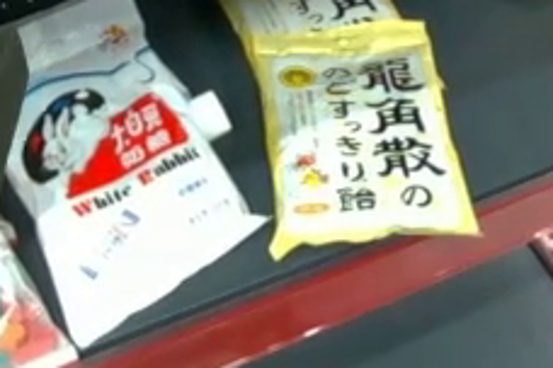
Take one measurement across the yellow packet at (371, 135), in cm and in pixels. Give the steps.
Physical span: about 12.2 cm
Edge pixels: (268, 146), (447, 127)
Span in pixels = sqrt((447 - 268)^2 + (146 - 127)^2) = 180 px
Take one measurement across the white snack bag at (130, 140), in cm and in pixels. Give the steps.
Physical span: about 12.3 cm
Edge pixels: (23, 200), (193, 106)
Span in pixels = sqrt((193 - 23)^2 + (200 - 106)^2) = 194 px
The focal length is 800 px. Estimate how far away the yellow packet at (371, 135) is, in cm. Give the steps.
Distance = focal length * physical span / span in pixels = 800 * 12.2 / 180 = 54.2 cm
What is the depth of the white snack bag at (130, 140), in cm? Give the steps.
Distance = focal length * physical span / span in pixels = 800 * 12.3 / 194 = 50.7 cm
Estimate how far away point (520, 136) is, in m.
0.57
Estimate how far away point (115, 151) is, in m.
0.51
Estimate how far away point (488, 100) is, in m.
0.59
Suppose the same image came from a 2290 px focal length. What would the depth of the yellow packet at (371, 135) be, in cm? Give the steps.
Distance = focal length * physical span / span in pixels = 2290 * 12.2 / 180 = 155.2 cm
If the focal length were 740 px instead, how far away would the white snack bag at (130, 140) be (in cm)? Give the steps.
Distance = focal length * physical span / span in pixels = 740 * 12.3 / 194 = 46.9 cm
